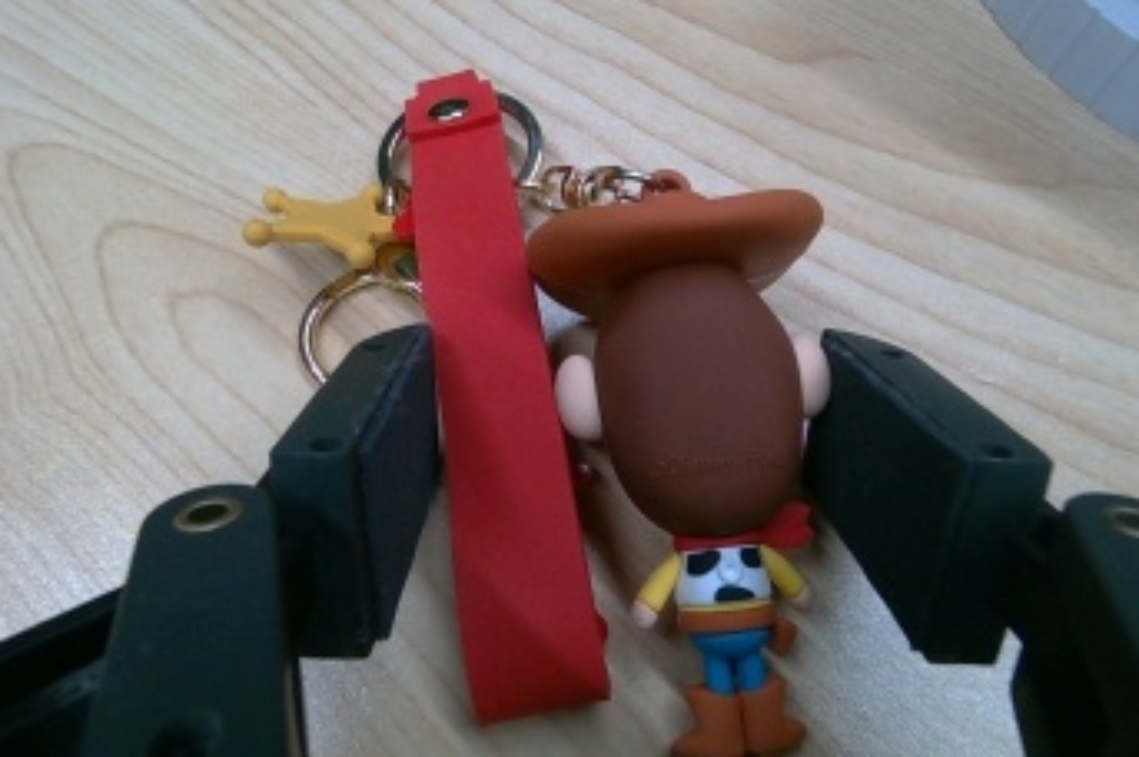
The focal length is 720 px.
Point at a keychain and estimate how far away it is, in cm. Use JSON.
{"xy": [596, 410], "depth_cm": 8.6}
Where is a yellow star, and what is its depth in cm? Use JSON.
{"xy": [320, 220], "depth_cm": 12.0}
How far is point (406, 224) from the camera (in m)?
0.12
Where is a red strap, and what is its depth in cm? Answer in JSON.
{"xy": [506, 443], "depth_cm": 8.8}
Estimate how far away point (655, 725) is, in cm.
9.1
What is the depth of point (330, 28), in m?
0.15
